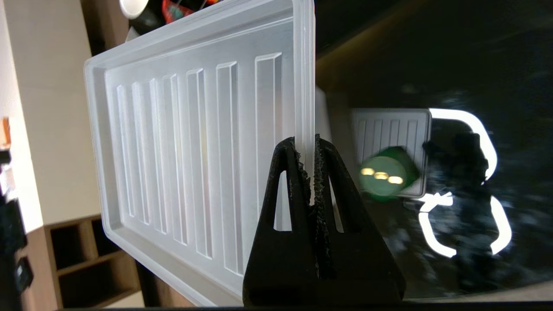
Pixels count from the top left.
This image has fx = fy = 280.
Which is closer: pixel (65, 62), pixel (215, 176)?
pixel (215, 176)

Looking from the camera, how much further away is pixel (95, 204) than pixel (513, 288) (mm)?
896

the depth at pixel (393, 218) (mm)?
342

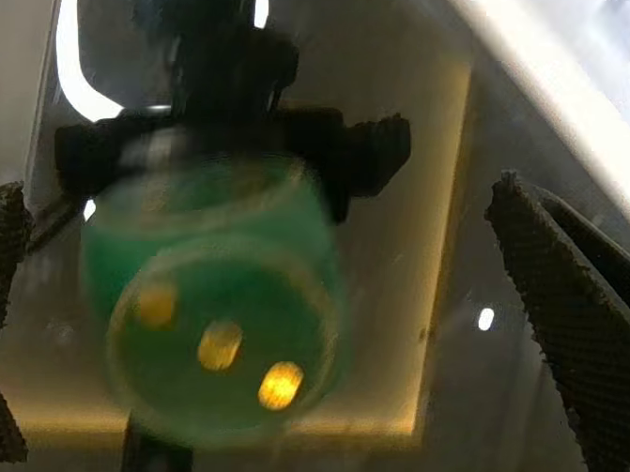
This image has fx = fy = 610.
the depth at pixel (444, 368) (mm)?
187

